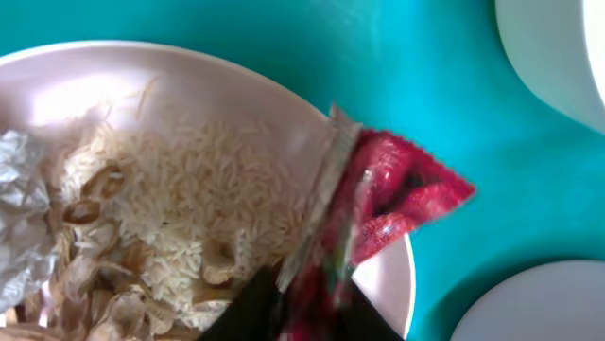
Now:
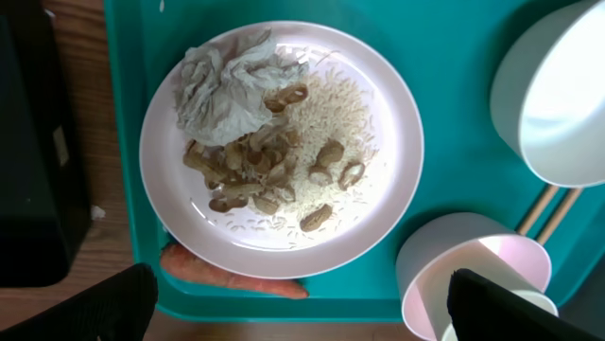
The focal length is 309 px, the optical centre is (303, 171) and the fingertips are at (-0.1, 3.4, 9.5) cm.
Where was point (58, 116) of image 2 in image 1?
out of view
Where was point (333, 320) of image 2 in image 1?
out of view
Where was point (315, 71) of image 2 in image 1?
[141, 126]
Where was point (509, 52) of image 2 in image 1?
out of view
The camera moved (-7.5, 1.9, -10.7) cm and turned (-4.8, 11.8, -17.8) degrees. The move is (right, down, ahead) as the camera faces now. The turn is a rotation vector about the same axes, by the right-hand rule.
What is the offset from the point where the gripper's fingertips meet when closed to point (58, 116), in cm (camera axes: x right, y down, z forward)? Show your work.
Same point in image 1: out of view, so can't triangulate
Estimated depth: about 17.9 cm
Right of the camera: about -14.5 cm
Down from the camera: about -3.2 cm
Offset = (right, down, depth) - fingertips = (-14.5, -3.2, 17.9) - (-0.1, 3.4, 9.5) = (-14.4, -6.6, 8.4) cm
Would closing now pinch that exact spot? no
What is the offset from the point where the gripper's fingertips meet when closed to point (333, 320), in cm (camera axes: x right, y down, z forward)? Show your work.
Same point in image 1: out of view, so can't triangulate
Estimated depth: about 28.9 cm
Right of the camera: about 2.8 cm
Down from the camera: about 14.1 cm
Offset = (right, down, depth) - fingertips = (2.8, 14.1, 28.9) - (-0.1, 3.4, 9.5) = (2.9, 10.7, 19.4) cm
Would closing now pinch that exact spot? no
